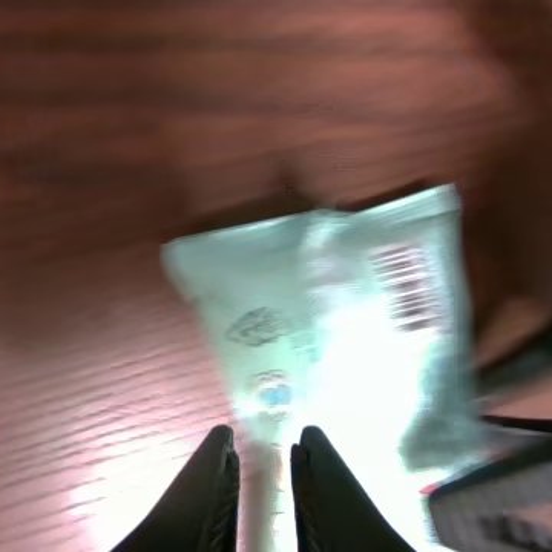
How far does the hand need to go straight ahead to be even with the mint-green packet at pixel <324, 290> in millimeters? Reply in plain English. -> Looks like 57 millimetres.
Give me the side offset to the mint-green packet at pixel <324, 290>, measured from the fingertips. Use millimeters. Reply in plain English. -> Just about 19 millimetres right.
